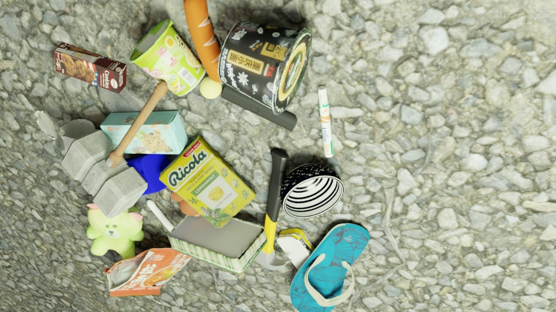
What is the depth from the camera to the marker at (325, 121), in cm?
95.3
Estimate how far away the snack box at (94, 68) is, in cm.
106.0
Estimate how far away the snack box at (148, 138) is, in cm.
111.5
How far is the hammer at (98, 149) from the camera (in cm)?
102.6
